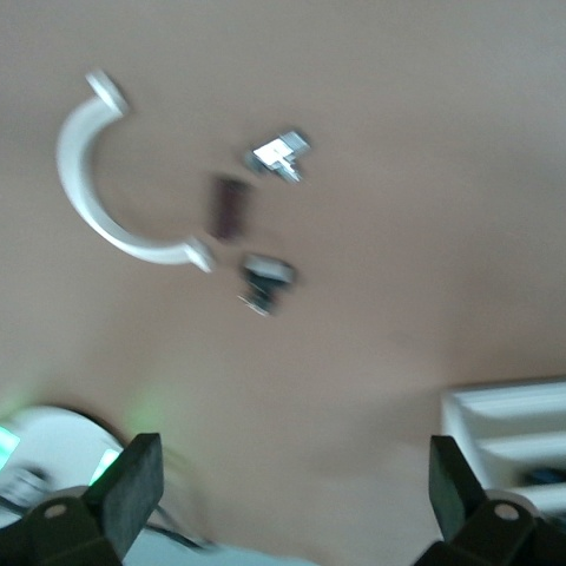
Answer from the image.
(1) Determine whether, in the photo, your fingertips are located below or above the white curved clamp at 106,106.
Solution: The fingertips appear below the white curved clamp at 106,106 in the photo.
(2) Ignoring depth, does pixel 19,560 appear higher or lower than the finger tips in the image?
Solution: In the image, pixel 19,560 appears lower than the finger tips.
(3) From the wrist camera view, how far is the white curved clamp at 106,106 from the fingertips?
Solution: About 0.388 meters from the white curved clamp at 106,106.
